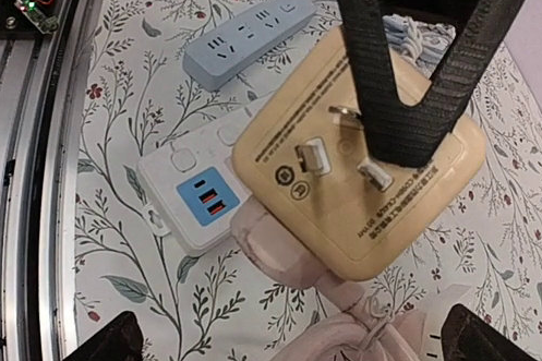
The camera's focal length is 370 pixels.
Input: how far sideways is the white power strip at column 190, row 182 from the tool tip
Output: Looks like 0.067 m to the left.
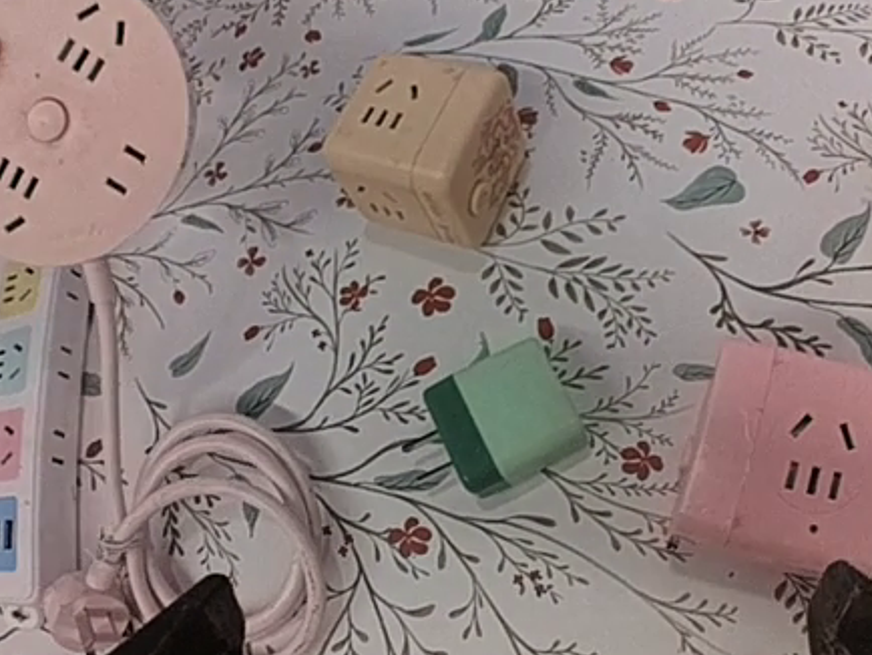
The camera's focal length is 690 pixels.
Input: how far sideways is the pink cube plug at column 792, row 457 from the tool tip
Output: Looks like 0.073 m to the right.
